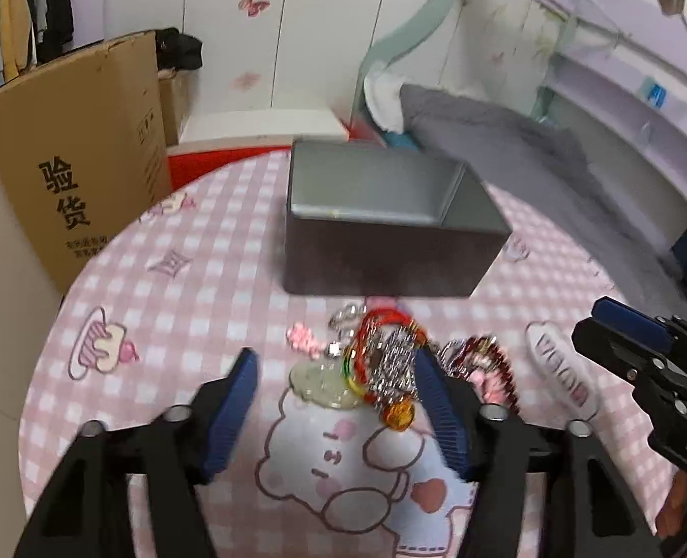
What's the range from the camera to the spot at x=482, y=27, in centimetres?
about 104 centimetres
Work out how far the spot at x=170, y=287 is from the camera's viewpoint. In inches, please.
about 7 inches
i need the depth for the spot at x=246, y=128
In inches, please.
about 41 inches
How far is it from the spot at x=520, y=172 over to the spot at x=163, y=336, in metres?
about 1.09 metres
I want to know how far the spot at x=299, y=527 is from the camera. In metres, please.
about 0.11 metres
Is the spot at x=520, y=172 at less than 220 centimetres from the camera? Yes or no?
yes
